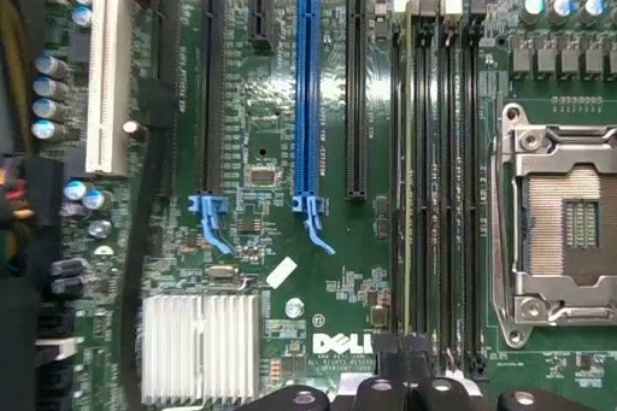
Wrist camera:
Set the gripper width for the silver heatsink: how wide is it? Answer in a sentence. The estimated width of the silver heatsink is 47 millimetres.
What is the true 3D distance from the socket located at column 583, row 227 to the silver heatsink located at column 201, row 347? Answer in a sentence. The distance of the socket from the silver heatsink is about 168 millimetres.
